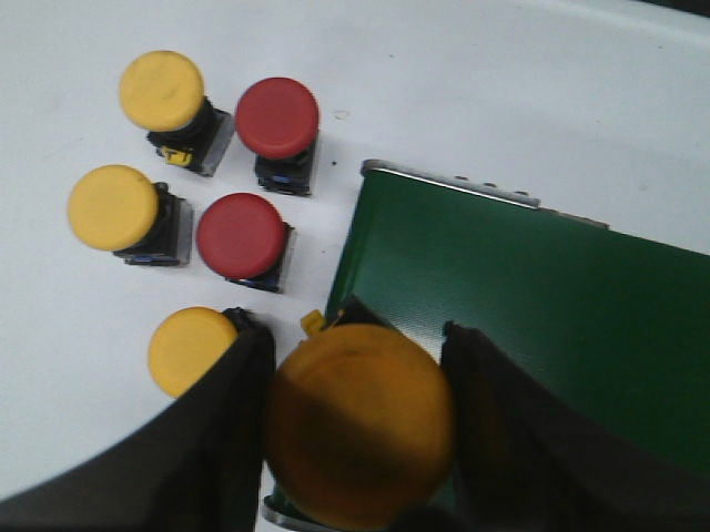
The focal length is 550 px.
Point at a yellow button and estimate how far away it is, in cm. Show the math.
Pixel: (358, 427)
Opposite edges: (265, 426), (453, 426)
Apparent size = 453 − 265 = 188 px
Physical size ≈ 3.4 cm
Depth = focal length × physical size / apparent size = 550 × 3.4 / 188 = 9.9 cm
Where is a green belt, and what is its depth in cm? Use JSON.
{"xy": [534, 299], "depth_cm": 24.0}
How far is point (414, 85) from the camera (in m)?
0.331
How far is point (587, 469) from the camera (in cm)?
6.2
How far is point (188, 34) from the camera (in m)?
0.335
